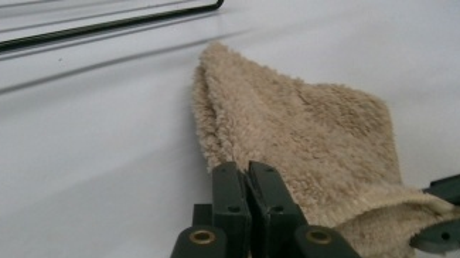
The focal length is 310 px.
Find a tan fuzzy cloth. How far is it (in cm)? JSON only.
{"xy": [312, 129], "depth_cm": 18.0}
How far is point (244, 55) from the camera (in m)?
0.21
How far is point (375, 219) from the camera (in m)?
0.14
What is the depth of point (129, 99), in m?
0.17
